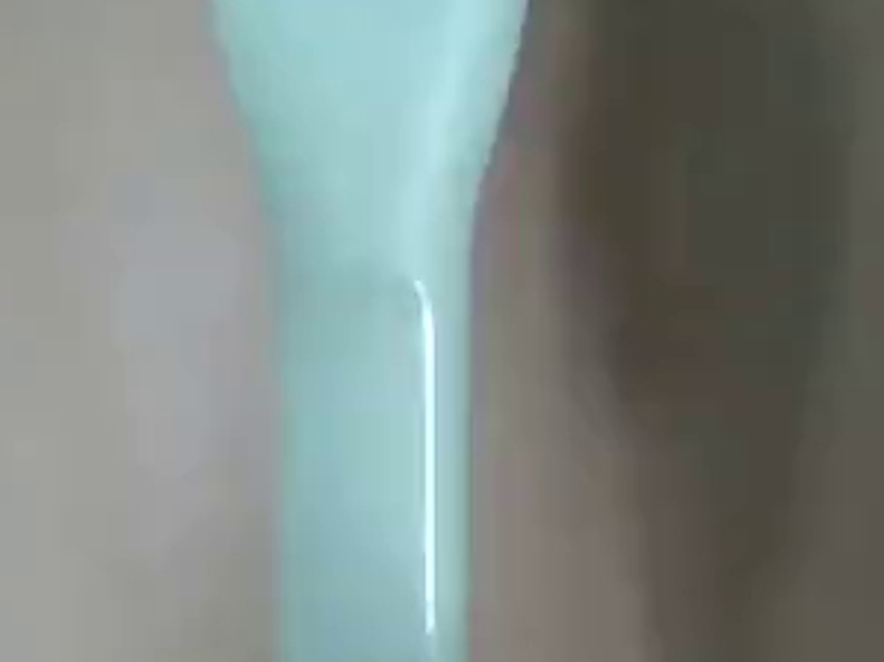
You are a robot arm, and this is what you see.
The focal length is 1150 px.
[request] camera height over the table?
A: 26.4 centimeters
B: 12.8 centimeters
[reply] A
